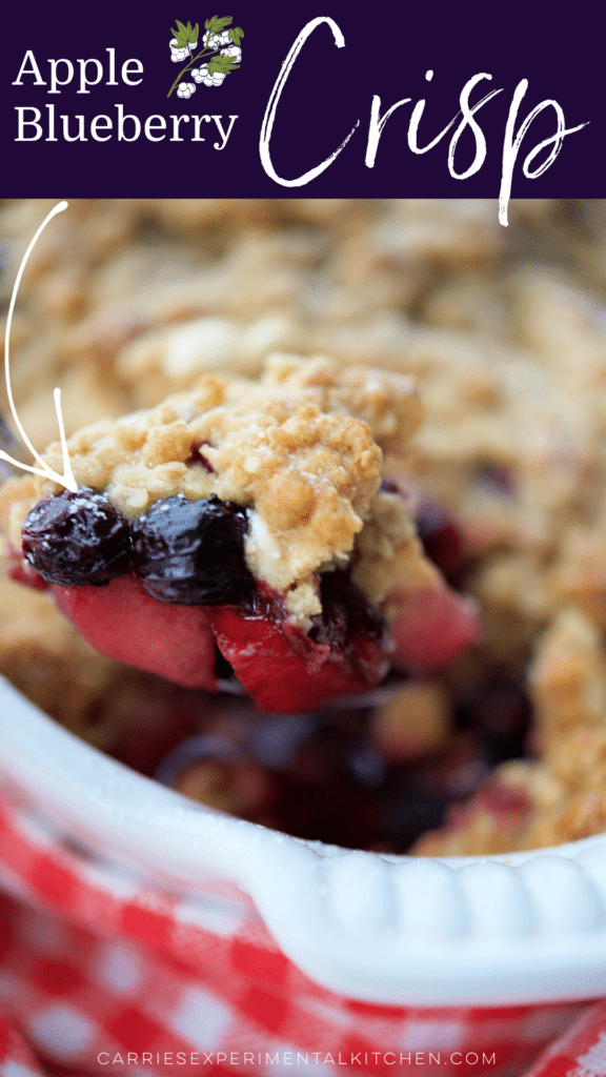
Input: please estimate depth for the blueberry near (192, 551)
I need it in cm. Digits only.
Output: 11.0
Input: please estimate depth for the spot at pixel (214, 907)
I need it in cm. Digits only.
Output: 11.9
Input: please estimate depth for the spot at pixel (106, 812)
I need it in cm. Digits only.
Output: 11.8
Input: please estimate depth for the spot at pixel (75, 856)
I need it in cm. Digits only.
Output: 12.4
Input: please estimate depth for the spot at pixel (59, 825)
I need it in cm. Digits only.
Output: 12.5
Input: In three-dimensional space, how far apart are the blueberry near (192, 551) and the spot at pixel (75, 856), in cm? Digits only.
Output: 4.3
